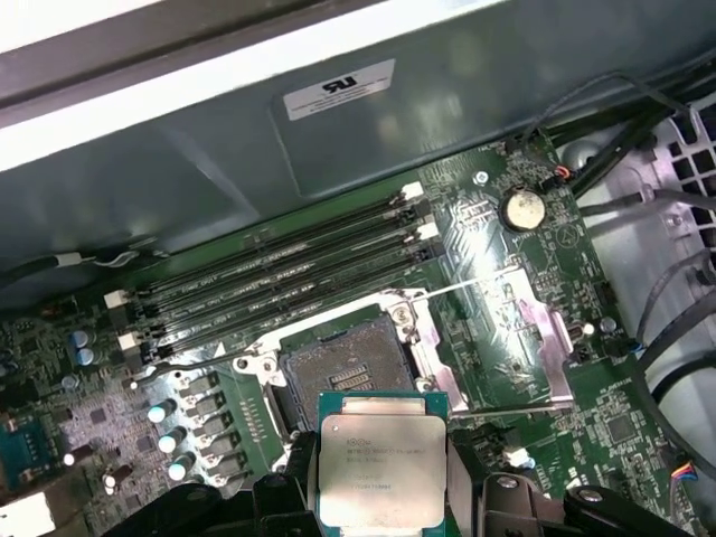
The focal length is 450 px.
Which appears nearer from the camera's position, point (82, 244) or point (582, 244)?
point (82, 244)

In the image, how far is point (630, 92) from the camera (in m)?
0.23

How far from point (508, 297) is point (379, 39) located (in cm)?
17.6

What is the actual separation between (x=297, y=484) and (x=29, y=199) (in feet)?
0.33

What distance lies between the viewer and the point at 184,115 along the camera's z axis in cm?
10.0

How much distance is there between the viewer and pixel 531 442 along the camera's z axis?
22.5cm

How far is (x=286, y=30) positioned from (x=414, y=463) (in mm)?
134

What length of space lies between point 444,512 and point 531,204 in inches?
5.96

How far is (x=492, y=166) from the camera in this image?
232mm

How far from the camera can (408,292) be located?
0.22 metres

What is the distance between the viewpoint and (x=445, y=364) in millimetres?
225

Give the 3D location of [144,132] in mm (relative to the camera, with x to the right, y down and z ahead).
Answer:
(-49, -33, 102)

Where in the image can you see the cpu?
[380,459]

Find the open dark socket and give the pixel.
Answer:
(344, 363)

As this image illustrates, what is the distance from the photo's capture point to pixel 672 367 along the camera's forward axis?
0.798 feet

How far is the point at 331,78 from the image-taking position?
4.27 inches

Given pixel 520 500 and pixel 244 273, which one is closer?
pixel 520 500

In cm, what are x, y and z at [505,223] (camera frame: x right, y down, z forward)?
(7.7, -2.7, 23.0)

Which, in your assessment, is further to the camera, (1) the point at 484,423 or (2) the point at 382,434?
(1) the point at 484,423
